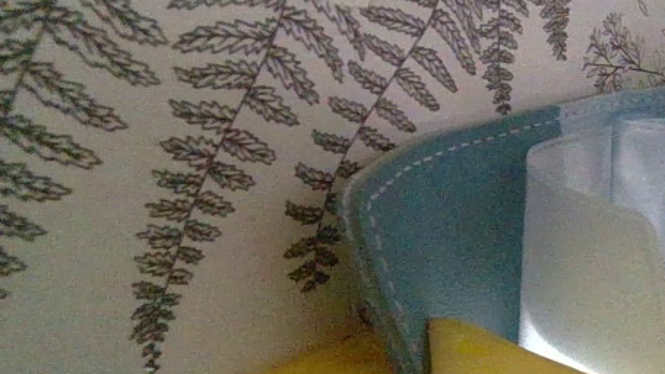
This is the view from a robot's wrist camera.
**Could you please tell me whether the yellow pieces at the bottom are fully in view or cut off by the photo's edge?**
Cut off by the edge

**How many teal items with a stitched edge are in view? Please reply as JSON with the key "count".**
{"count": 1}

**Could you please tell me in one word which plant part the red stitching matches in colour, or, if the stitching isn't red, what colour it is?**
White

**How far past the fingertips, in the pointing direction, is the held card holder @ (474,215)?**
1.1 cm

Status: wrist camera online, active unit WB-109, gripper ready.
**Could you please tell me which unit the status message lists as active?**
The active unit is WB-109.

**you need to point at the held card holder @ (474,215) - up or down in your camera picture?**
up

